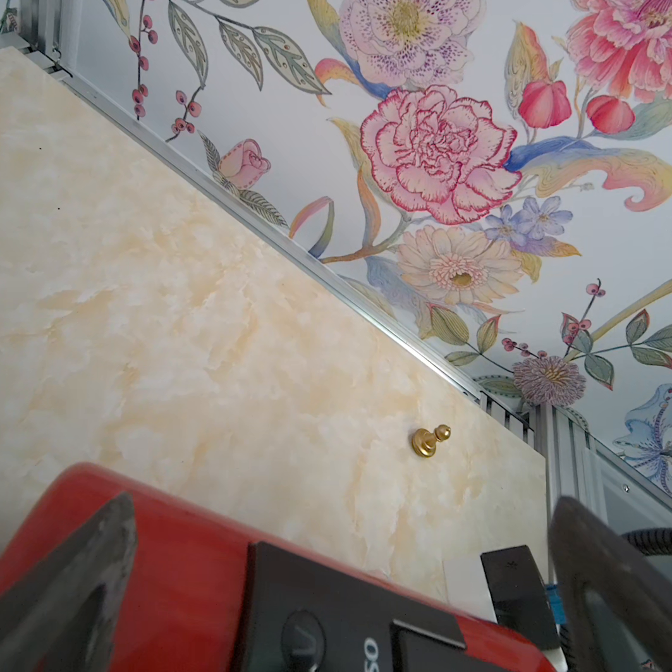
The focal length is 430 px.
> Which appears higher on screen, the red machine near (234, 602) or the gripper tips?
The gripper tips.
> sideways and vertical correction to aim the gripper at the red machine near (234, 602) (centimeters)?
Left: 2.8cm and down: 2.7cm.
